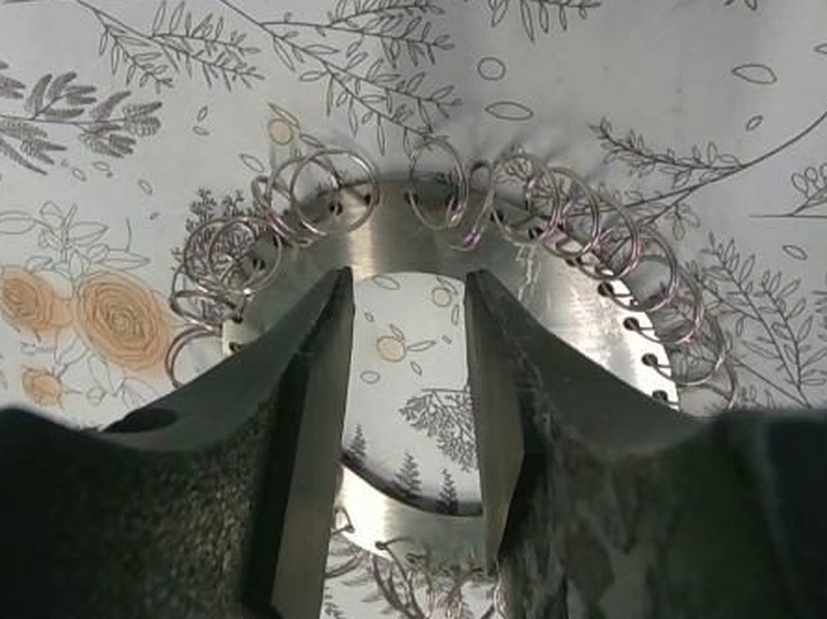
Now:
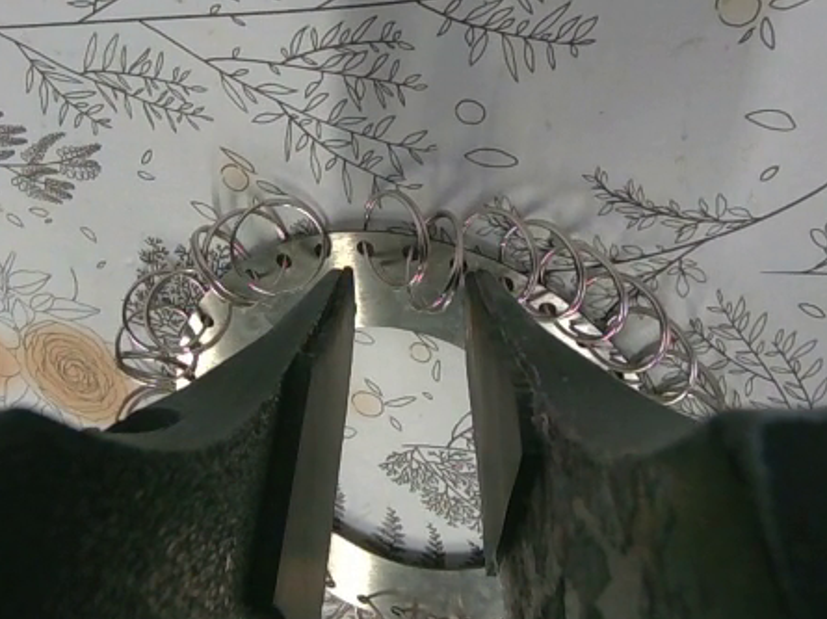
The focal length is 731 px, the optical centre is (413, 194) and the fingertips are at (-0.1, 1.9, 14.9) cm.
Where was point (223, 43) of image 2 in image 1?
[277, 9]
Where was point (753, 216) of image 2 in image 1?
[741, 163]
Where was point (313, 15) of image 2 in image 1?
out of view
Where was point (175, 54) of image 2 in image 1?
[234, 19]
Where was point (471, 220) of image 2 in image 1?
[496, 169]
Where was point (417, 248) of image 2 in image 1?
[457, 196]
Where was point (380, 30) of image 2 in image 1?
out of view
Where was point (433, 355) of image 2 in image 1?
[453, 300]
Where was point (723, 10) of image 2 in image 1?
out of view
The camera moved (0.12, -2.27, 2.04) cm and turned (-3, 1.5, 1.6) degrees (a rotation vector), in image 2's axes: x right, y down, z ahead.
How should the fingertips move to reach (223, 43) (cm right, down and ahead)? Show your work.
Same point in image 1: (277, 9)
Lens distortion: small
Without the rotation = (277, 9) rotated by (3, -1.5, -1.6) degrees = (249, -29)
Shift in y = -29 - 43 = -72 px
Pixels from centre = -29 - 194 = -223 px
Depth = (focal length * move down - pixels from centre * move ahead) / shift = (731 * (-2.27) - (-223) * 2.04) / (-72) = (-1659.37 - (-454.92)) / (-72) = -1204.45 / (-72) = 16.7 cm
Right of the camera = (x - centre x) * depth / focal length = (223 - 413) * 16.7 / 731 = -4.3 cm
Down from the camera = (y - centre y) * depth / focal length = (43 - 194) * 16.7 / 731 = -3.4 cm
From the fingertips = (right, down, depth) - fingertips = (-4.3, -3.4, 16.7) - (-0.1, 1.9, 14.9) = (-4.2, -5.3, 1.8) cm
Between the fingers? no
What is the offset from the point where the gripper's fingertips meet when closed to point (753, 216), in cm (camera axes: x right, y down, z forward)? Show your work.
Same point in image 1: (741, 163)
Lens distortion: small
Without the rotation = (741, 163) rotated by (3, -1.5, -1.6) degrees = (718, 116)
Shift in y = 116 - 216 = -100 px
Pixels from centre = 116 - 194 = -78 px
Depth = (focal length * move down - pixels from centre * move ahead) / shift = (731 * (-2.27) - (-78) * 2.04) / (-100) = (-1659.37 - (-159.12)) / (-100) = -1500.25 / (-100) = 15.0 cm
Right of the camera = (x - centre x) * depth / focal length = (753 - 413) * 15.0 / 731 = 7.0 cm
Down from the camera = (y - centre y) * depth / focal length = (216 - 194) * 15.0 / 731 = 0.5 cm
From the fingertips = (right, down, depth) - fingertips = (7.0, 0.5, 15.0) - (-0.1, 1.9, 14.9) = (7.1, -1.4, 0.1) cm
Between the fingers? no
